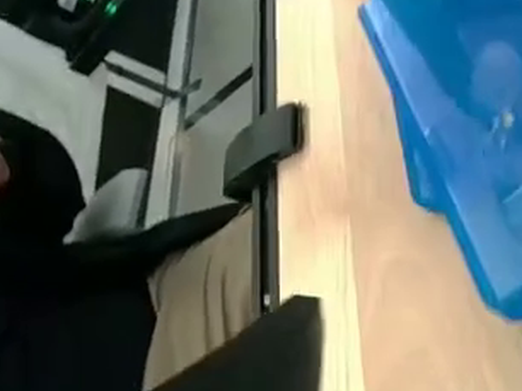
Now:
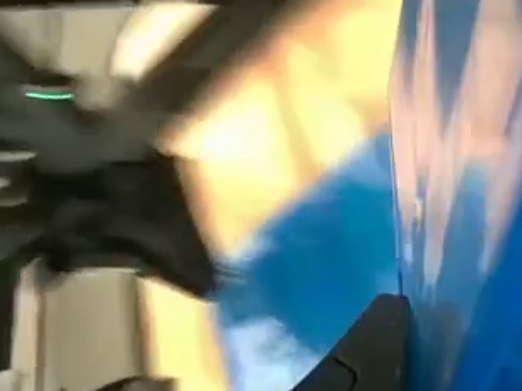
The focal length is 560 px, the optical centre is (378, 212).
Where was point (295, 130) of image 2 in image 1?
out of view
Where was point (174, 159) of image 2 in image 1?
out of view
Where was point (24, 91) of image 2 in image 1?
out of view
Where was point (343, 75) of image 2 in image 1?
out of view
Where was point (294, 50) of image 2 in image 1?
out of view
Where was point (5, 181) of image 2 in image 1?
out of view
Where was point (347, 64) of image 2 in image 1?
out of view
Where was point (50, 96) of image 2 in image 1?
out of view
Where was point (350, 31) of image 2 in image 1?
out of view
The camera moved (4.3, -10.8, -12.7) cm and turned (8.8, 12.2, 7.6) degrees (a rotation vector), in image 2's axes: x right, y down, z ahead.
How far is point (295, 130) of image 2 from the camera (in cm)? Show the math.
Match in image 1: out of view, so can't triangulate
Depth by eye: about 39.3 cm
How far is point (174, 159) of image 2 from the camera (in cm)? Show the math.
Match in image 1: out of view, so can't triangulate
Depth by eye: about 31.4 cm
